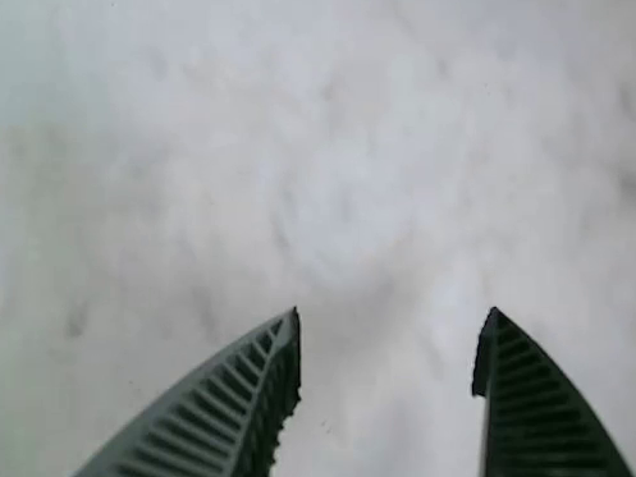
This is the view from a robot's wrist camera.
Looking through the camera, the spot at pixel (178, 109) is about 15.3 cm away.
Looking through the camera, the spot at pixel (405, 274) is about 14.0 cm away.
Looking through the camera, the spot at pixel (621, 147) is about 13.4 cm away.
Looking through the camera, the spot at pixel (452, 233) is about 13.9 cm away.
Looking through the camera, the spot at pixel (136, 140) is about 15.4 cm away.
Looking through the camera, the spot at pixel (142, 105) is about 15.4 cm away.
